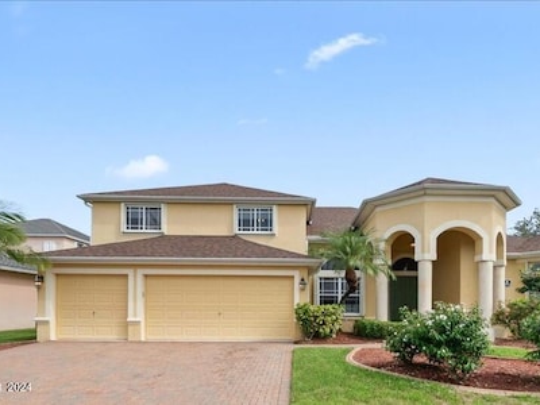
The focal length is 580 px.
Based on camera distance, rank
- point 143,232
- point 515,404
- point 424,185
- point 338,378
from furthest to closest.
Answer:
1. point 143,232
2. point 424,185
3. point 338,378
4. point 515,404

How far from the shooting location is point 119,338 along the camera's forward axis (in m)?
18.3

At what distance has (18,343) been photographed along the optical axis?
17817 millimetres

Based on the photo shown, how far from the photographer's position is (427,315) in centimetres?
1045

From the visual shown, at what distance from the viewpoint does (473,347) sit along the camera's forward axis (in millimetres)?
9563

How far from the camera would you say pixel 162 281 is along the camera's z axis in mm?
18505

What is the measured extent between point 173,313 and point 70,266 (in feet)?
11.2

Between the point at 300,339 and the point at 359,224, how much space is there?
306 inches

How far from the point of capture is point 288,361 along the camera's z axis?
13.0 metres

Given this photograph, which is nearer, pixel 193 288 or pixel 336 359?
pixel 336 359

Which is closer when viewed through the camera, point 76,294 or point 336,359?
point 336,359

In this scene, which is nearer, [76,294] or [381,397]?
[381,397]

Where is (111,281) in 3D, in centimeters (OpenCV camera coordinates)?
(-483, 243, 1851)

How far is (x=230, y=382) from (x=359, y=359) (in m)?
3.09

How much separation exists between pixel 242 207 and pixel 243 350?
799 centimetres

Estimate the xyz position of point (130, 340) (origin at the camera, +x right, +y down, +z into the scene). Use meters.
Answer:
(-4.14, 4.14, 17.98)

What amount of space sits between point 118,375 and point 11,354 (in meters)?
4.96

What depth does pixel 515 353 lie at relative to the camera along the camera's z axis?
1401cm

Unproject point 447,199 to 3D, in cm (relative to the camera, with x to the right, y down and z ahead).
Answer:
(569, -11, 1821)

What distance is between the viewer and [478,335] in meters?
9.61

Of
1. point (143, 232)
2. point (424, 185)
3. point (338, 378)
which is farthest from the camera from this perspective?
point (143, 232)

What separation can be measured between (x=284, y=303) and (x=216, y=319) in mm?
2131

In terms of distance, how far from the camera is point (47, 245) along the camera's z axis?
3934 cm
